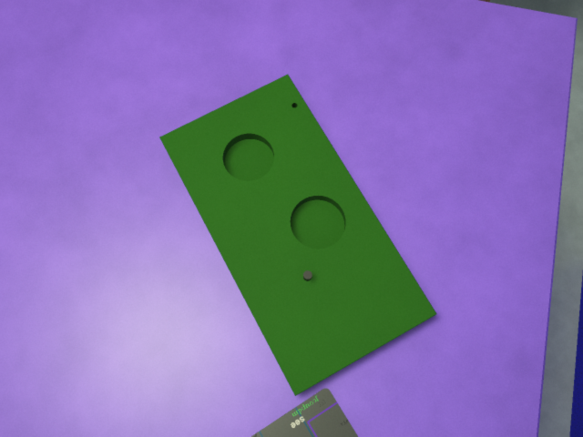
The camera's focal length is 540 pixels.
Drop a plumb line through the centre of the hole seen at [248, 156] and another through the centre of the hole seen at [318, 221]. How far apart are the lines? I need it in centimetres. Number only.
7

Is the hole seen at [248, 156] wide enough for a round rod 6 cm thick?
No

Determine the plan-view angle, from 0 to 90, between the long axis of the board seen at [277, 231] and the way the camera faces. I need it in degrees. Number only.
27

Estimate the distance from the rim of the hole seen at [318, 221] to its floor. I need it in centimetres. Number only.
1

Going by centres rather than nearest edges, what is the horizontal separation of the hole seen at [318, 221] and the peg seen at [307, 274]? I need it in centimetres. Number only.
4

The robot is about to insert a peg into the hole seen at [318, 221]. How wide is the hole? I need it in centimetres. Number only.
4

